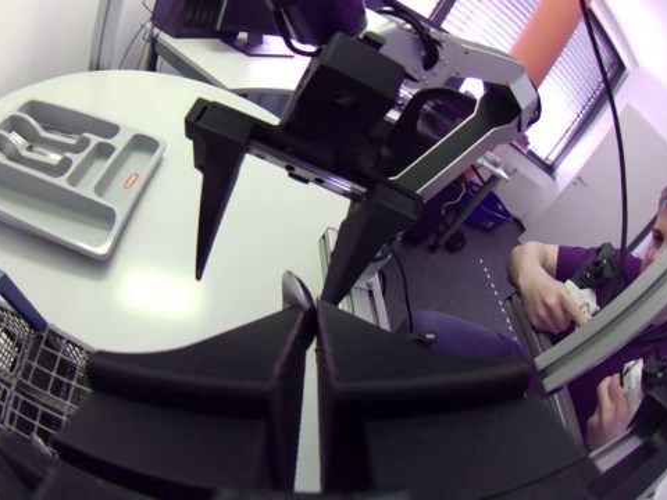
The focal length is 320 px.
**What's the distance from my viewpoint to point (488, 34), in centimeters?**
194.3 centimeters

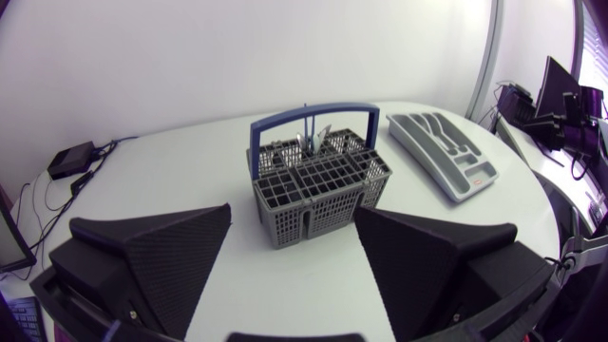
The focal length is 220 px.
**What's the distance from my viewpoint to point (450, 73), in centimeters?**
90.2 centimeters

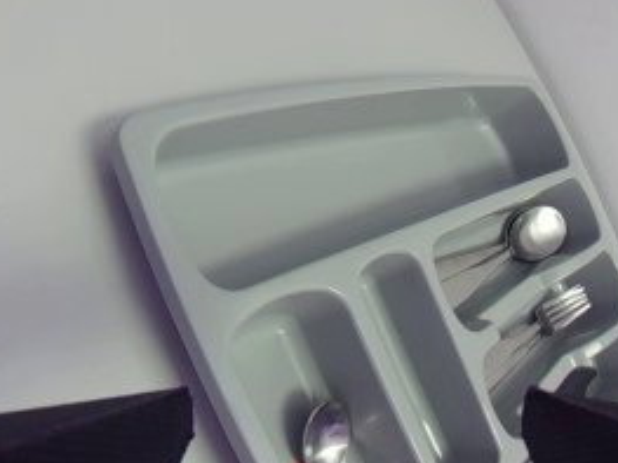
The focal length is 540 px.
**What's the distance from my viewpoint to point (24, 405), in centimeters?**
16.9 centimeters

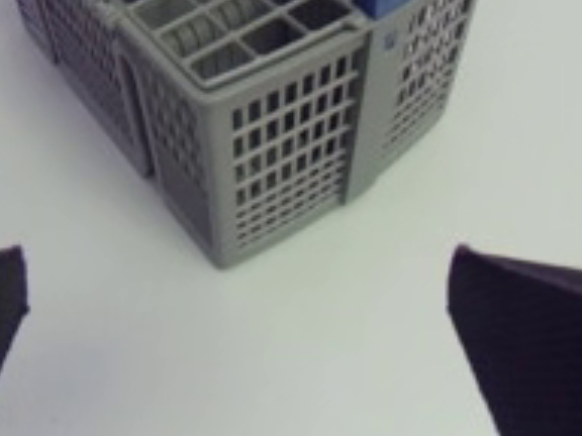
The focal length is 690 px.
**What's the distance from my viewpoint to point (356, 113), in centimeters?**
25.6 centimeters

